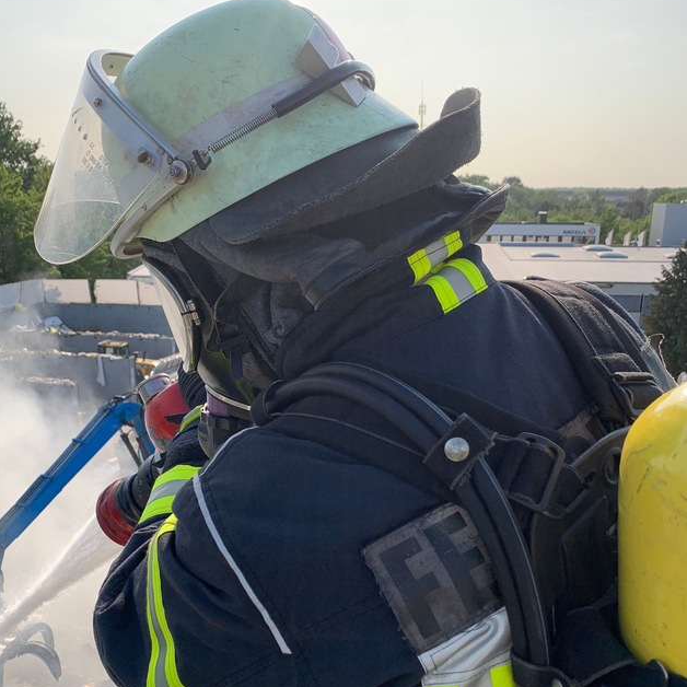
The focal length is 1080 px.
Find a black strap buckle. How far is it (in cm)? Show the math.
Pixel: (550, 477)
Endpoints: (539, 511), (542, 435)
Apparent size = √((542 - 539)² + (511 - 435)²) = 76 px
Real size ≈ 6.4 cm
Distance from the camera = focal length × real size / apparent size = 1080 × 6.4 / 76 = 90.9 cm
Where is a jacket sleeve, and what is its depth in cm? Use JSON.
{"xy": [190, 623], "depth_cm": 93.5}
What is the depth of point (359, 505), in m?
0.912
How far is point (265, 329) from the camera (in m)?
1.111
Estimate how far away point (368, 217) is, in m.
1.076
